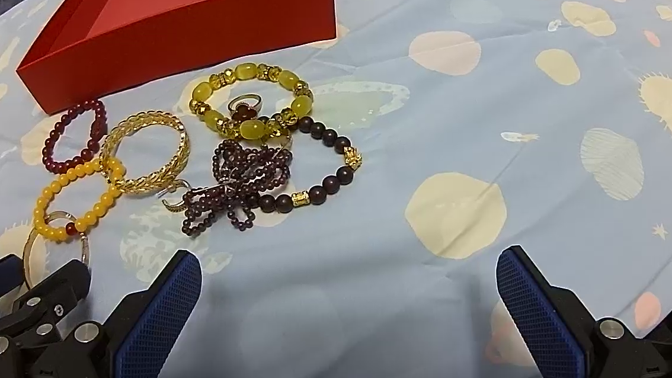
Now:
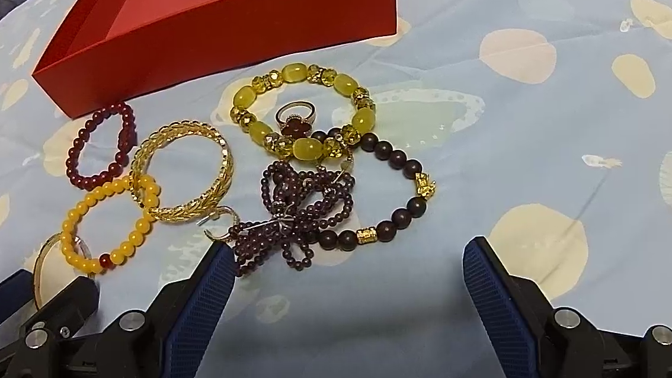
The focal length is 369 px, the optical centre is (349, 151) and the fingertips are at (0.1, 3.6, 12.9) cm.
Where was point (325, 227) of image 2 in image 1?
[264, 191]
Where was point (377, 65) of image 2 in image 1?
[317, 63]
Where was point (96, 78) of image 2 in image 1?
[72, 79]
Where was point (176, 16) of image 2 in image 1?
[140, 22]
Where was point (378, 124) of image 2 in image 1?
[314, 110]
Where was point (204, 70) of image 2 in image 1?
[168, 71]
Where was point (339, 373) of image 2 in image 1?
[274, 320]
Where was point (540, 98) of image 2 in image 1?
[463, 86]
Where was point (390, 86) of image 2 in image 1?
[328, 80]
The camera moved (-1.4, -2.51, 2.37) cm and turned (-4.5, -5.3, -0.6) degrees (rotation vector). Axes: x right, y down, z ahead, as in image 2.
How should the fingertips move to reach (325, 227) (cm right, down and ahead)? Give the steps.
Same point in image 1: (264, 191)
Lens distortion: small
Without the rotation = (264, 191) rotated by (4.5, 5.3, 0.6) degrees = (299, 161)
Disparity in y = 161 - 227 = -66 px
Pixels from centre = 161 - 151 = 10 px
Depth = (focal length * move down - pixels from centre * move ahead) / disparity = (369 * (-2.51) - 10 * 2.37) / (-66) = (-926.19 - 23.7) / (-66) = -949.89 / (-66) = 14.4 cm
Right of the camera = (x - centre x) * depth / focal length = (325 - 349) * 14.4 / 369 = -0.9 cm
Down from the camera = (y - centre y) * depth / focal length = (227 - 151) * 14.4 / 369 = 3.0 cm
From the fingertips = (right, down, depth) - fingertips = (-0.9, 3.0, 14.4) - (0.1, 3.6, 12.9) = (-1.0, -0.6, 1.5) cm
Between the fingers? no
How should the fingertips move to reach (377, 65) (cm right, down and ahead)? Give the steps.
Same point in image 1: (317, 63)
Lens distortion: small
Without the rotation = (317, 63) rotated by (4.5, 5.3, 0.6) degrees = (352, 32)
Disparity in y = 32 - 65 = -33 px
Pixels from centre = 32 - 151 = -119 px
Depth = (focal length * move down - pixels from centre * move ahead) / disparity = (369 * (-2.51) - (-119) * 2.37) / (-33) = (-926.19 - (-282.03)) / (-33) = -644.16 / (-33) = 19.5 cm
Right of the camera ≈ 1.5 cm
Down from the camera ≈ -4.7 cm
From the fingertips = (right, down, depth) - fingertips = (1.5, -4.7, 19.5) - (0.1, 3.6, 12.9) = (1.4, -8.3, 6.6) cm
Between the fingers? no
